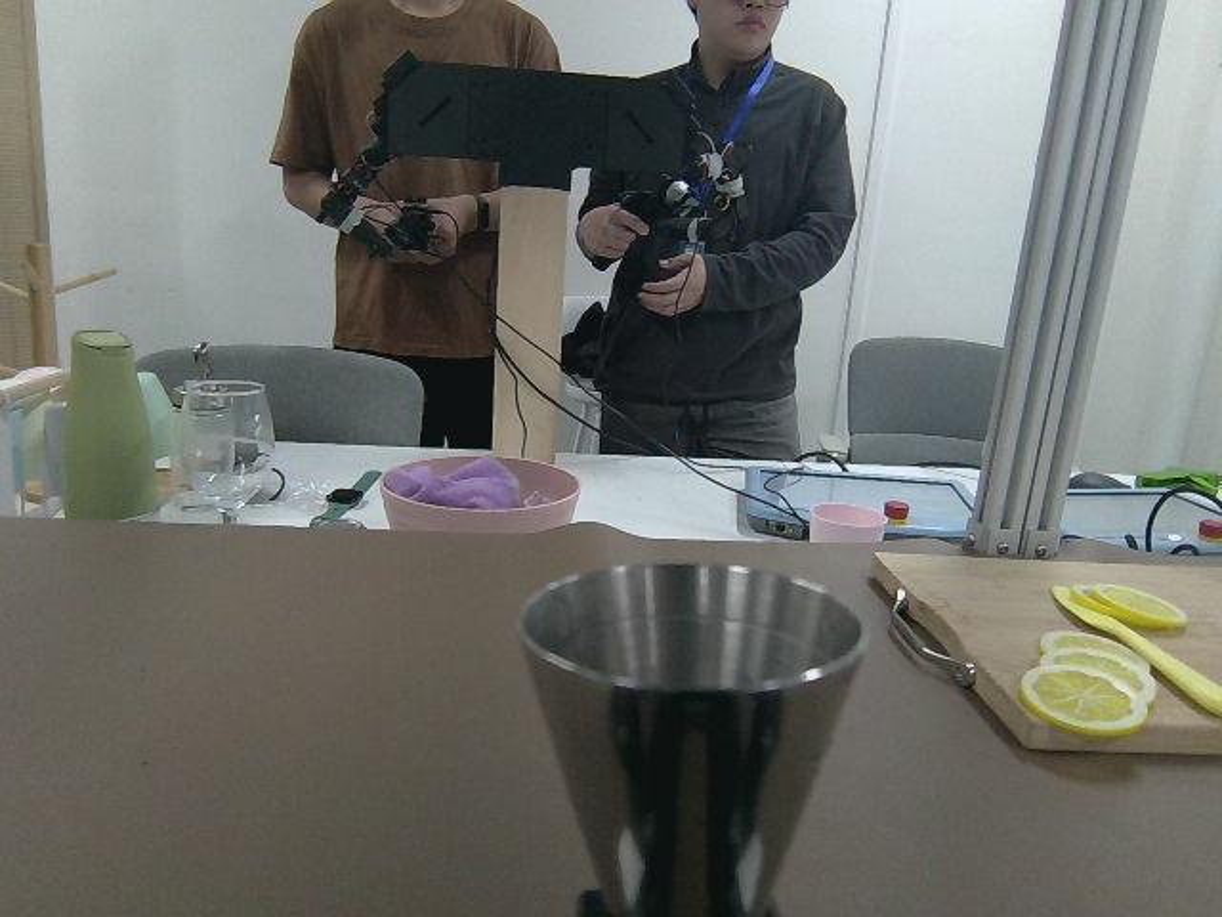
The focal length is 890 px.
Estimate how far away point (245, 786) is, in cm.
37.9
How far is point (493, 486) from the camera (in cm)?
83.0
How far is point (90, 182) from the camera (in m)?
2.313
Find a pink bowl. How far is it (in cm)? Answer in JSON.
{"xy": [541, 478], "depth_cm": 94.6}
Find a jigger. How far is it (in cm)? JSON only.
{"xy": [718, 717], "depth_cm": 13.1}
